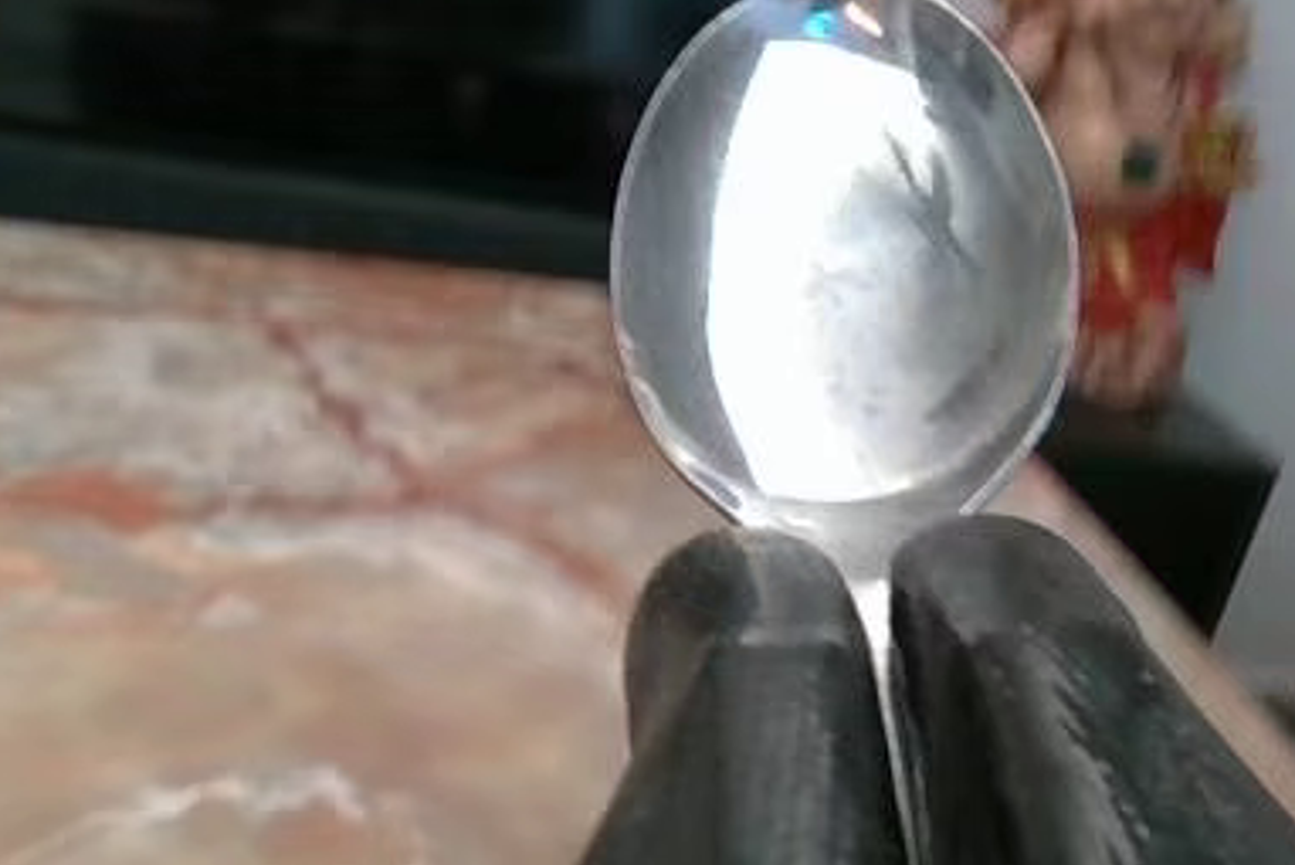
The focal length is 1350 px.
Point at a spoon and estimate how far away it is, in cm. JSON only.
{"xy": [849, 249], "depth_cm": 11.9}
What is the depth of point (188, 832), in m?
0.340
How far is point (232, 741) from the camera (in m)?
0.377
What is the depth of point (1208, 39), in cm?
133.7
